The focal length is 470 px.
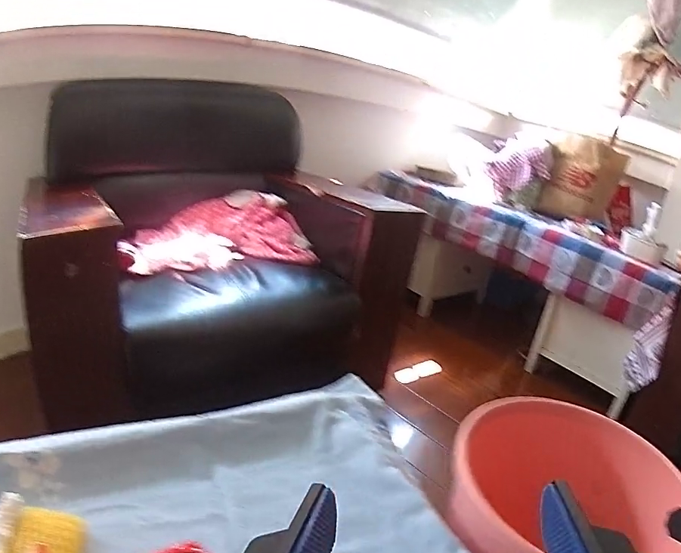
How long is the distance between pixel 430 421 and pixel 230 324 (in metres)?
0.634

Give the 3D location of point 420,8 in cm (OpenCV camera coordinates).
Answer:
(26.2, -115.1, 172.0)

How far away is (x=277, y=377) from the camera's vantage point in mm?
1002

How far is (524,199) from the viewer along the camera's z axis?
1.759 metres

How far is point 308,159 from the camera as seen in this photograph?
1737mm

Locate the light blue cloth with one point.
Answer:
(264,467)

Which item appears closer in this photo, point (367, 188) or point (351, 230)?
point (351, 230)

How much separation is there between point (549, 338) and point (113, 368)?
1.361m

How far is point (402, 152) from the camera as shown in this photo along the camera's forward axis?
2.005m

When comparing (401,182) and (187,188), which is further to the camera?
(401,182)

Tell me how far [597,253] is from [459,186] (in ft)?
2.506

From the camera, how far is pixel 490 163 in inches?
69.89

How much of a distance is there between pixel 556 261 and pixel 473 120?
3.454 feet

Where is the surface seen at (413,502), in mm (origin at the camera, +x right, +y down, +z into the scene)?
(49, 162, 304)

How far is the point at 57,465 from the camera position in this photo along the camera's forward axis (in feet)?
0.952

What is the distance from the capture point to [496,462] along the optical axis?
0.393 m

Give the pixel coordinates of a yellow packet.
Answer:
(38, 546)

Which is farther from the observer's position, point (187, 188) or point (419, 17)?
point (419, 17)

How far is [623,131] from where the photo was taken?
5.723 ft
